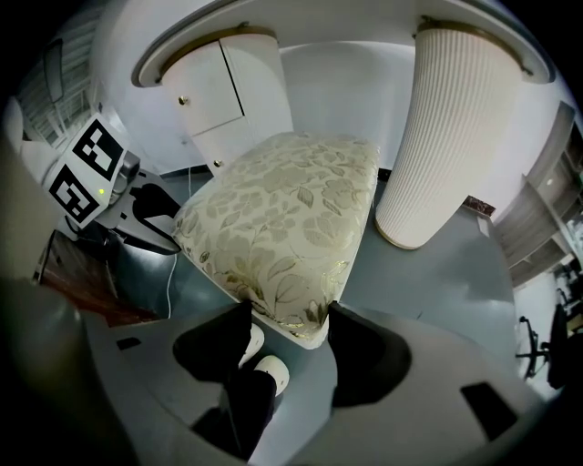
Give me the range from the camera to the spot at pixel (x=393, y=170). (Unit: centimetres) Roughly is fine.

Approximately 41 cm.

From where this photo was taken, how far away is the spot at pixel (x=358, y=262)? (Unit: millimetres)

Close to 509 mm.

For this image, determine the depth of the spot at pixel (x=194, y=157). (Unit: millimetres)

It's 1083 mm away.

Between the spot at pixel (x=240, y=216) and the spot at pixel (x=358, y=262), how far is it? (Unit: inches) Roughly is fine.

20 in

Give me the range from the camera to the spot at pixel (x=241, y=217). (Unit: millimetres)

About 125 mm from the camera.

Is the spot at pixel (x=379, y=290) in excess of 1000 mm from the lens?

no

